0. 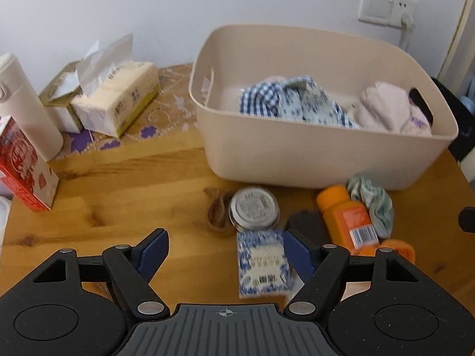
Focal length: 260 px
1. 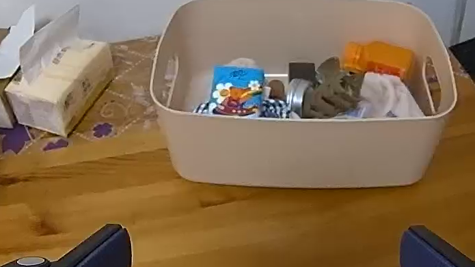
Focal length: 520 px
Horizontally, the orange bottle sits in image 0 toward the right.
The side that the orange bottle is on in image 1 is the right.
